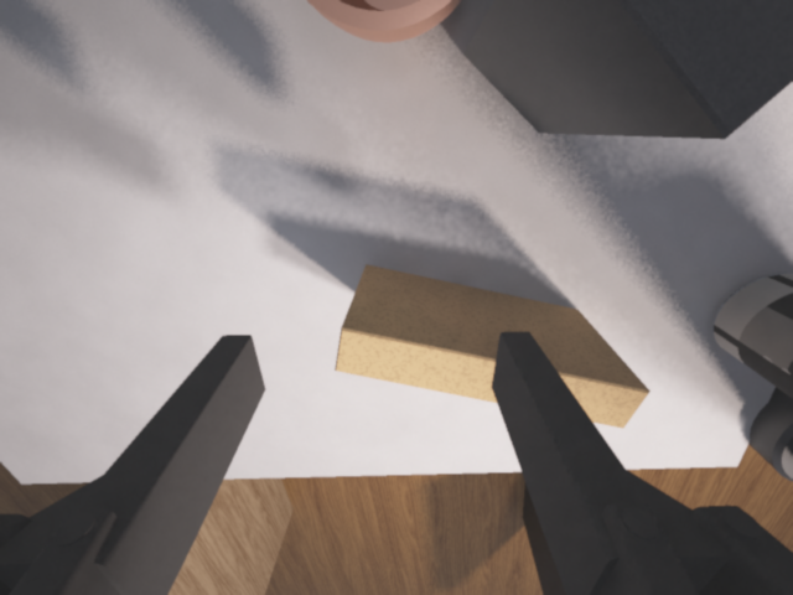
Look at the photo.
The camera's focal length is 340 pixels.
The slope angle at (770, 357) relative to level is 90 degrees.
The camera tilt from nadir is 27 degrees.
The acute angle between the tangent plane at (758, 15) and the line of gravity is 90 degrees.
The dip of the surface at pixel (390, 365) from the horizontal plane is 0 degrees.
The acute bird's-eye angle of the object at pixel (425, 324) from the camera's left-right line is 12 degrees.
